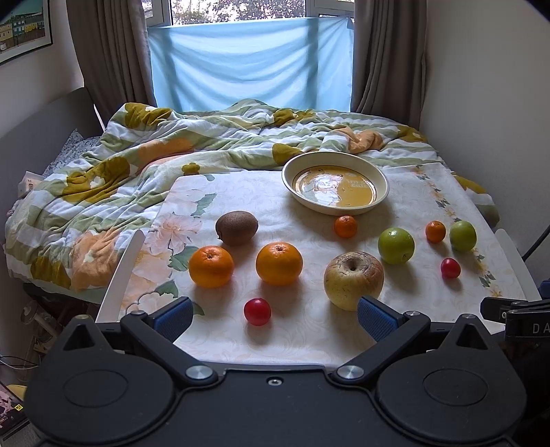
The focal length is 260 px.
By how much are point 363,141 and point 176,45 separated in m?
1.297

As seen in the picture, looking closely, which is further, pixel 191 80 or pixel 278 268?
pixel 191 80

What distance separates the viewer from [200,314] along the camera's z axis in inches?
11.81

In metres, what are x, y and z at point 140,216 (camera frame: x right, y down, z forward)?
(-0.422, -0.076, 0.726)

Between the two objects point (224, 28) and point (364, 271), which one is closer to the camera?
point (364, 271)

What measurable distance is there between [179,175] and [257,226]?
0.570m

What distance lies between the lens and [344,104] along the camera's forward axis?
1.521 metres

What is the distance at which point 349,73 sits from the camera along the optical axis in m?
1.359

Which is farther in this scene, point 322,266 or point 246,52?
point 246,52

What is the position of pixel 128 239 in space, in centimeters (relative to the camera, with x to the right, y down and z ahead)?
(-42.2, -0.3, 65.1)

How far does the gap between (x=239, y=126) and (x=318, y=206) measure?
803 mm

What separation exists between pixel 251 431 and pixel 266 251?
0.271 meters

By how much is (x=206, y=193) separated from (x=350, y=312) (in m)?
0.339

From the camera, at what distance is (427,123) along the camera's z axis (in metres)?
1.206

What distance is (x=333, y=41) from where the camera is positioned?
1201mm

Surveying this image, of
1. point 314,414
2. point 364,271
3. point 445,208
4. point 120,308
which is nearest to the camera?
point 314,414

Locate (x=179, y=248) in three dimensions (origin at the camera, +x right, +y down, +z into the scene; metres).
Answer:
(-0.148, 0.012, 0.378)

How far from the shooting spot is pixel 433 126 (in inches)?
44.97

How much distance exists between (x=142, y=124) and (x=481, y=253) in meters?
1.289

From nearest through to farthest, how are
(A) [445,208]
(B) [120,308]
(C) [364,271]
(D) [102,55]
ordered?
(C) [364,271]
(B) [120,308]
(A) [445,208]
(D) [102,55]

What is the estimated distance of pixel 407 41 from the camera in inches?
39.28

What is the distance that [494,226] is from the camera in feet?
1.942

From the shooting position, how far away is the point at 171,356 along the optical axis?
66mm
